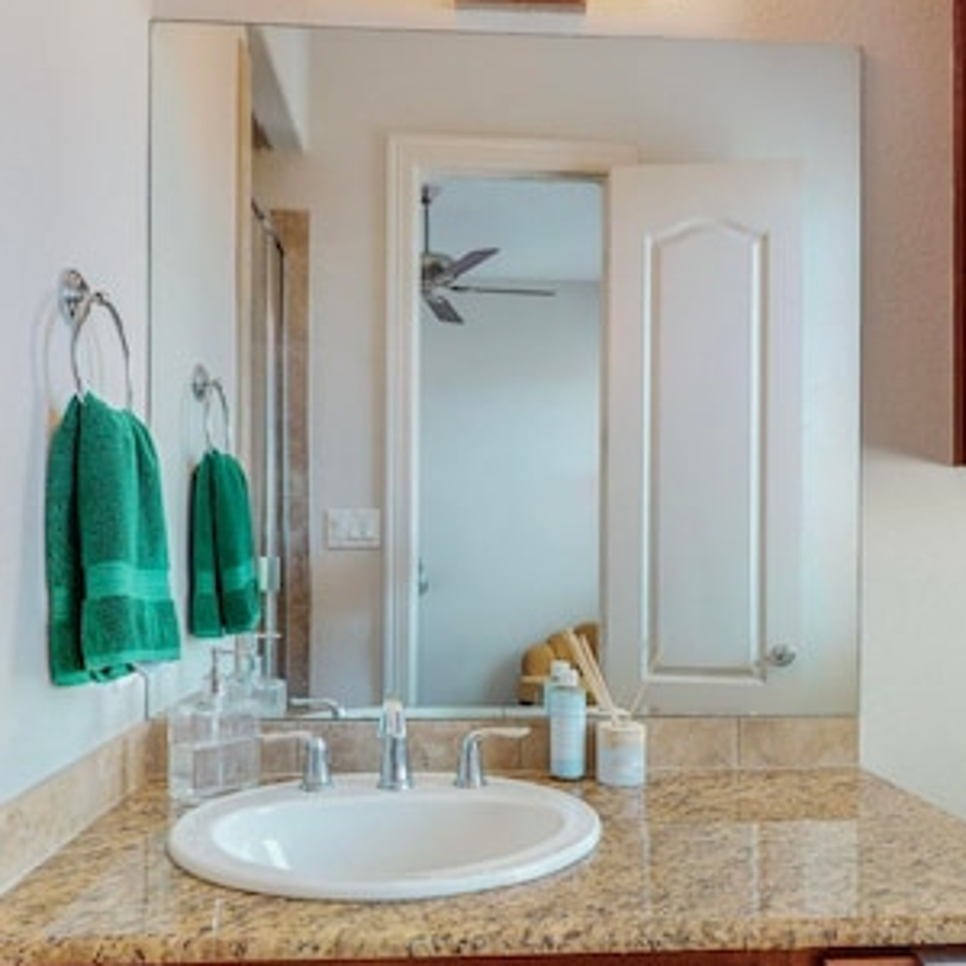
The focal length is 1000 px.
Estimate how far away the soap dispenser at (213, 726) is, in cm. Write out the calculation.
Endpoints: (214, 647), (214, 797)
True span ≈ 21.0 cm
Span in pixels = 797 - 647 = 150 px
Depth = focal length * true span / span in pixels = 1000 * 21.0 / 150 = 140.0 cm
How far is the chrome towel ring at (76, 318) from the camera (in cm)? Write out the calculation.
Endpoints: (69, 269), (134, 409)
True span ≈ 18.7 cm
Span in pixels = sqrt((134 - 69)^2 + (409 - 269)^2) = 154 px
Depth = focal length * true span / span in pixels = 1000 * 18.7 / 154 = 121.4 cm
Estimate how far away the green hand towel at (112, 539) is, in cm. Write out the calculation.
Endpoints: (94, 393), (105, 681)
True span ≈ 32.4 cm
Span in pixels = sqrt((105 - 94)^2 + (681 - 393)^2) = 288 px
Depth = focal length * true span / span in pixels = 1000 * 32.4 / 288 = 112.5 cm
